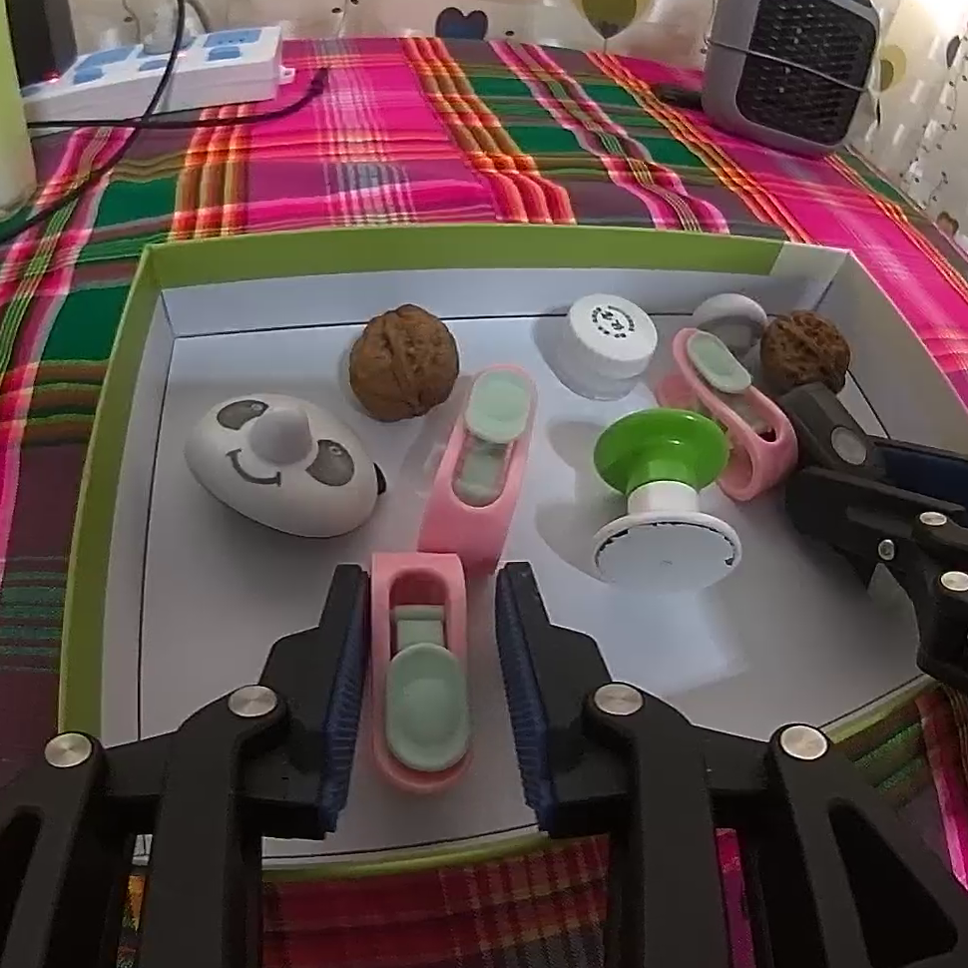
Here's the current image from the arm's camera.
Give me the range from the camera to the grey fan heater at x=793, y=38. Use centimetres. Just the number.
27

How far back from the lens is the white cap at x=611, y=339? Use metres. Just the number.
0.16

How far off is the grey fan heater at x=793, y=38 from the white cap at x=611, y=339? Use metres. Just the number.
0.29

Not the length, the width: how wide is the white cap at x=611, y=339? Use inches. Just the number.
1

